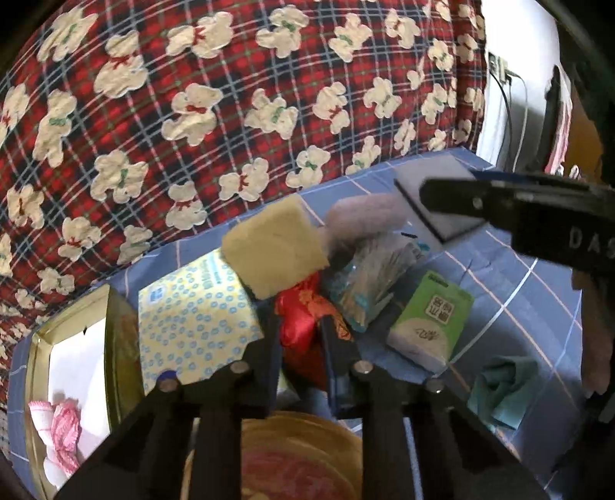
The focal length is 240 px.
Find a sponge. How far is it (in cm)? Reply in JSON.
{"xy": [272, 250], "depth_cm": 16.4}
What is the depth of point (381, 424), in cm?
5.1
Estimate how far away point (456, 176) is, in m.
0.121
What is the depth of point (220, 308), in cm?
14.5
